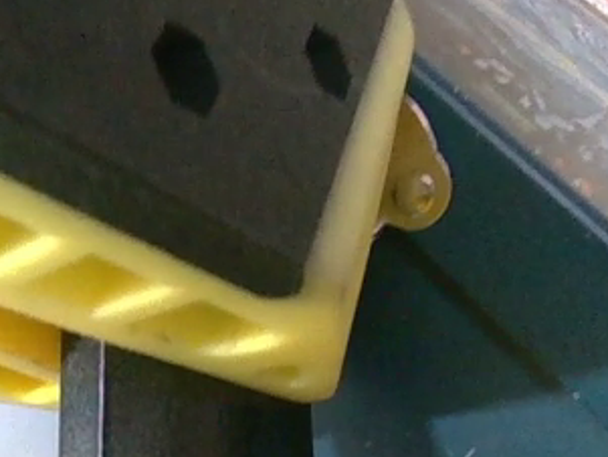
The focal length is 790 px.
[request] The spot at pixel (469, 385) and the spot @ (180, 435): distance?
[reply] Roughly 4.4 cm.
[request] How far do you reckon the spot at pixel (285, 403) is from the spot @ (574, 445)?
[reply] Roughly 3.7 cm.
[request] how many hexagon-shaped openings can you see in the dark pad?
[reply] two
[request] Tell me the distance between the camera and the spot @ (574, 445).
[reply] Roughly 9.7 cm.
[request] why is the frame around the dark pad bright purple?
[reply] it isn't purple, the frame around the dark pad is yellow.
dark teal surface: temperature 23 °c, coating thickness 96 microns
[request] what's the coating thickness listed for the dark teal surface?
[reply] 96 microns
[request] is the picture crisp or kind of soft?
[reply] it's fairly soft and a bit blurry, without much fine detail.
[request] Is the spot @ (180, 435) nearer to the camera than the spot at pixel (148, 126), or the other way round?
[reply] The spot at pixel (148, 126).
